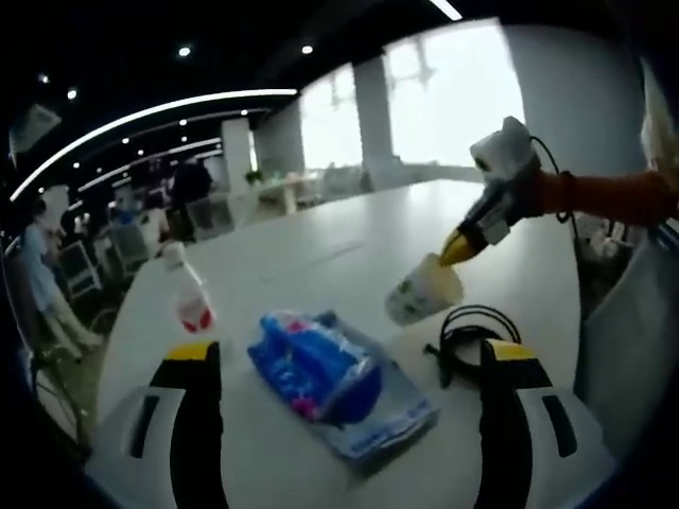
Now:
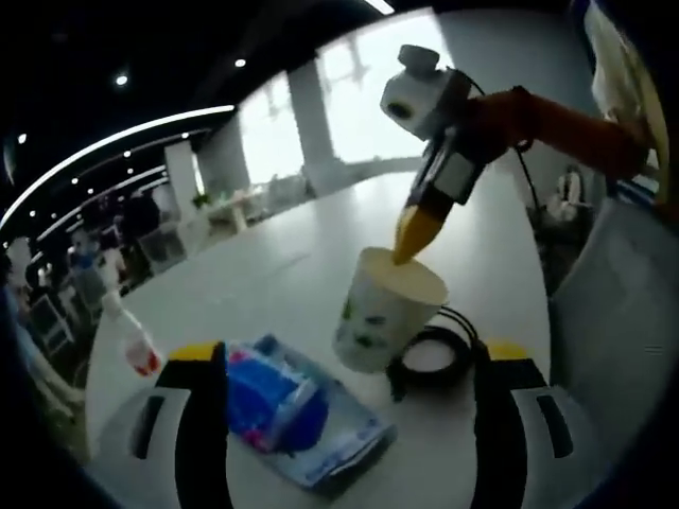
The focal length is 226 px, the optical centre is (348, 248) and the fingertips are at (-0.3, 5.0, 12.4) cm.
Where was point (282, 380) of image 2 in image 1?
[342, 354]
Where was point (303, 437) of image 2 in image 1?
[355, 410]
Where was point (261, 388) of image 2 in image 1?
[324, 359]
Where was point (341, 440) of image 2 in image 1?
[392, 416]
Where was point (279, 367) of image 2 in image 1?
[339, 342]
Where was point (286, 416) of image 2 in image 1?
[344, 388]
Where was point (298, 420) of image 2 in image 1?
[353, 393]
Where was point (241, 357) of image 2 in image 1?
[300, 328]
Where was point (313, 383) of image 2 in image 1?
[372, 361]
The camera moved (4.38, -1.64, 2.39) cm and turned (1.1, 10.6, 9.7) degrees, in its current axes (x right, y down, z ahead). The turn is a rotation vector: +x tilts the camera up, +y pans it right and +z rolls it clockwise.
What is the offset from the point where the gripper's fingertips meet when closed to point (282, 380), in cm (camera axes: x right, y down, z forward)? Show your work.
In image 1: (342, 354)
Lens distortion: too large to triangulate
Depth by eye ≈ 20.9 cm
Right of the camera ≈ -7.2 cm
Down from the camera ≈ 14.4 cm
Offset = (right, down, depth) - fingertips = (-7.2, 14.4, 20.9) - (-0.3, 5.0, 12.4) = (-6.9, 9.4, 8.5) cm
Would closing now pinch that exact spot? no
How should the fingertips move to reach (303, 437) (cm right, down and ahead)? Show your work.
In image 1: (355, 410)
Lens distortion: too large to triangulate
Depth by eye ≈ 15.7 cm
Right of the camera ≈ -4.3 cm
Down from the camera ≈ 18.2 cm
Offset = (right, down, depth) - fingertips = (-4.3, 18.2, 15.7) - (-0.3, 5.0, 12.4) = (-4.0, 13.2, 3.3) cm
Would closing now pinch that exact spot? no
